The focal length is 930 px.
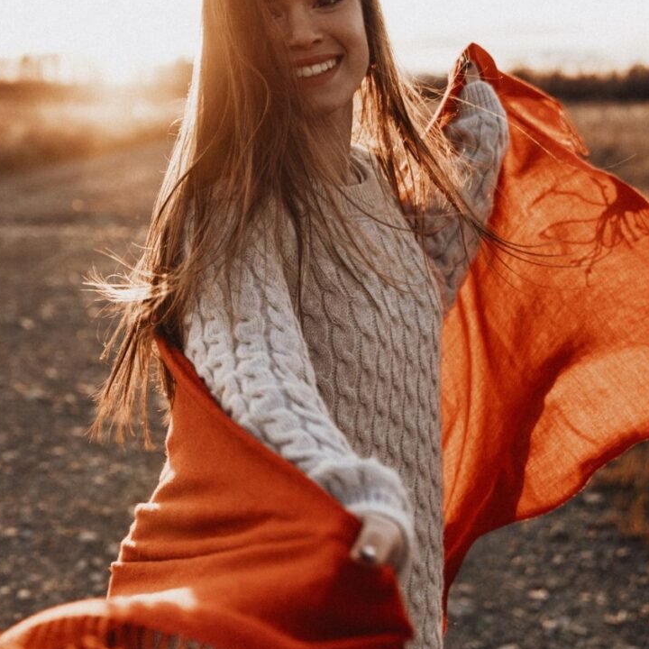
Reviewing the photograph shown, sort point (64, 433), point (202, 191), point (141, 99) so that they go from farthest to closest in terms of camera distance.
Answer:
point (141, 99)
point (64, 433)
point (202, 191)

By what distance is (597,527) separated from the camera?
482 centimetres

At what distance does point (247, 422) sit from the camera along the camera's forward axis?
63.6 inches

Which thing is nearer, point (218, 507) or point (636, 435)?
point (218, 507)

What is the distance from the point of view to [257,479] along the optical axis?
158 centimetres

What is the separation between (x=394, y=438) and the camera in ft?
6.70

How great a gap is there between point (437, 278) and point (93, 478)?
3.28 m

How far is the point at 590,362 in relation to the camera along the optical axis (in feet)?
9.20

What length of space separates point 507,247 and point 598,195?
0.34 meters

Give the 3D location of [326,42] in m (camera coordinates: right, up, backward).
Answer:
(0.01, 0.66, -2.15)

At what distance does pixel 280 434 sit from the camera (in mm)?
1571

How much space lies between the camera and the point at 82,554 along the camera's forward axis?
14.7 ft

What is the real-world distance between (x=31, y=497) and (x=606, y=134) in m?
12.0

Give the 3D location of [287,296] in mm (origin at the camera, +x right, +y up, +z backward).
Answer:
(-72, 56, -1824)

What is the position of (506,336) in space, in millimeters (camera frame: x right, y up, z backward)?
(546, -36, -2820)

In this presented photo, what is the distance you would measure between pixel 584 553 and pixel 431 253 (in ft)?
8.81

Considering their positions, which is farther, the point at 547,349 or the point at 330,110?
the point at 547,349

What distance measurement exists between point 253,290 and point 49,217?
417 inches

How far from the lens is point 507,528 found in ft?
16.2

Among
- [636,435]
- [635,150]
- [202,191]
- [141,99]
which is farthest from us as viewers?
[141,99]

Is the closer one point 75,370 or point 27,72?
point 75,370

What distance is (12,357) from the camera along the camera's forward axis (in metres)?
6.85

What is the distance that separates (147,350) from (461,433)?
3.87 feet
